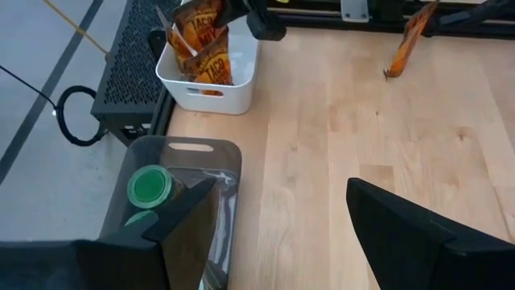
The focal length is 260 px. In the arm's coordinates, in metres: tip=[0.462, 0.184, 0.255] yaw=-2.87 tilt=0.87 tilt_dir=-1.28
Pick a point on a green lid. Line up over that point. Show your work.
Green lid: pixel (150, 185)
Going straight down, the gripper lands at: (273, 263)
Error right in the image ≈ -0.122 m
Error up in the image ≈ 0.058 m
Image right, in the arm's axes = (cos(yaw), sin(yaw)) = (cos(-2.87), sin(-2.87)) = (-0.963, -0.268)
Image up, in the arm's axes = (-sin(yaw), cos(yaw)) = (0.268, -0.963)
Move = error right × image right + error up × image up = -0.122 × (-0.963, -0.268) + 0.058 × (0.268, -0.963) = (0.133, -0.023) m
Target = tip + move = (0.462, 0.184) + (0.133, -0.023) = (0.595, 0.161) m
Length of the move = √(0.133² + (-0.023)²) = 0.135 m
Lined up before moving (within 0.02 m)? 0.135 ≥ 0.02, so no
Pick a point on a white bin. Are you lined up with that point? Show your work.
White bin: pixel (231, 104)
Going straight down, the gripper lands at: (273, 263)
Error right in the image ≈ -0.060 m
Error up in the image ≈ 0.215 m
Image right, in the arm's axes = (cos(yaw), sin(yaw)) = (cos(-2.87), sin(-2.87)) = (-0.963, -0.268)
Image up, in the arm's axes = (-sin(yaw), cos(yaw)) = (0.268, -0.963)
Move = error right × image right + error up × image up = -0.060 × (-0.963, -0.268) + 0.215 × (0.268, -0.963) = (0.115, -0.191) m
Target = tip + move = (0.462, 0.184) + (0.115, -0.191) = (0.577, -0.007) m
Length of the move = √(0.115² + (-0.191)²) = 0.223 m
Lined up (within 0.02 m)? 0.223 ≥ 0.02, so no
